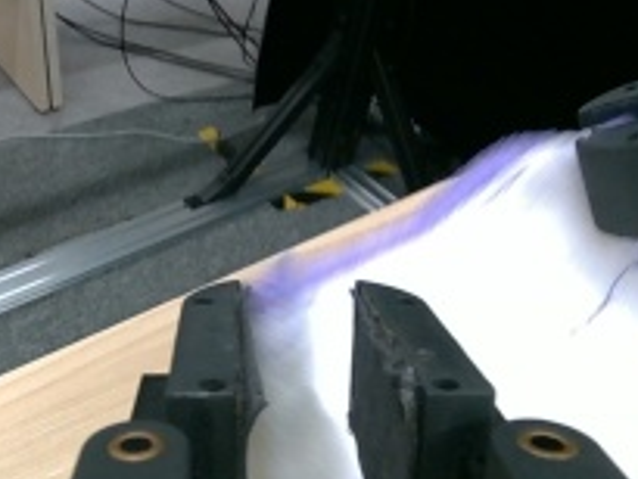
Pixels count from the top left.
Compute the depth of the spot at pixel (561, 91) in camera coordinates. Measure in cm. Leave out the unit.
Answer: 112.4
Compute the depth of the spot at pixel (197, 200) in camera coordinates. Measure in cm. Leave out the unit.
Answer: 135.0
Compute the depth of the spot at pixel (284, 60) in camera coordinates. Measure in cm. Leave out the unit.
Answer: 138.1
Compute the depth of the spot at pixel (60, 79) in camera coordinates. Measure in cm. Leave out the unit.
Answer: 161.1
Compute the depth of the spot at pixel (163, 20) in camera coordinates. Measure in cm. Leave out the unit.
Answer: 191.9
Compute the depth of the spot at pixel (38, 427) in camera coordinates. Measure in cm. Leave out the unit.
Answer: 29.1
